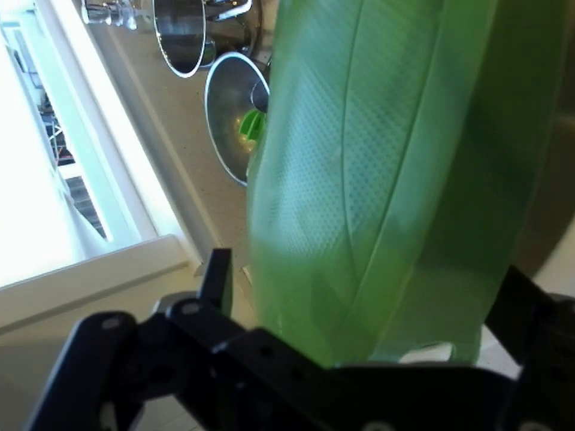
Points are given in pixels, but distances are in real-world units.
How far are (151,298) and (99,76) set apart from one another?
1.473ft

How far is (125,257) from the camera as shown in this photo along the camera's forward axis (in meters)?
0.675

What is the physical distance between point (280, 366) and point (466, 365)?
1.71 inches

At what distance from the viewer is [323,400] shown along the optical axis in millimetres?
76

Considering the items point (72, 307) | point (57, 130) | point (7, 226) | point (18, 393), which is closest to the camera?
point (18, 393)

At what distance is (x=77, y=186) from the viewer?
0.823 metres

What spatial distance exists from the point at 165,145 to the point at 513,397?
30.16 inches

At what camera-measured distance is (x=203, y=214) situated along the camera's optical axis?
0.752 metres

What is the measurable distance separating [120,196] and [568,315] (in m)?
0.801

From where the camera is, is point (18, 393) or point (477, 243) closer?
point (477, 243)

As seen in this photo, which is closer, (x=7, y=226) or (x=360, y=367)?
(x=360, y=367)

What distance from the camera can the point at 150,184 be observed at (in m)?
0.753

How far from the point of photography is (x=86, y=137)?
875mm

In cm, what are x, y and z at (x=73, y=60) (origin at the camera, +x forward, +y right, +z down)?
(90.4, -45.1, -32.6)

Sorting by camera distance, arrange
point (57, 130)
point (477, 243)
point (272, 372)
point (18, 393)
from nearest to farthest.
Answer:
point (272, 372), point (477, 243), point (18, 393), point (57, 130)

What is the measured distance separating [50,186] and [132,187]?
5.50 inches

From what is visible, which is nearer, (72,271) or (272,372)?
(272,372)

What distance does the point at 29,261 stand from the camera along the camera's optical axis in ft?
2.214

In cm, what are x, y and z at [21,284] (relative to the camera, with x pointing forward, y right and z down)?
(60.6, -37.7, 9.7)

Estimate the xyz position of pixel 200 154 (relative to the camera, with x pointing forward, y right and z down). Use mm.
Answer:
(800, -160, -112)

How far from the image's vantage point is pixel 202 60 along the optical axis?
0.645 m

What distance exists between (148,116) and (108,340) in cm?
75.8

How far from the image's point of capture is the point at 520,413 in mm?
74
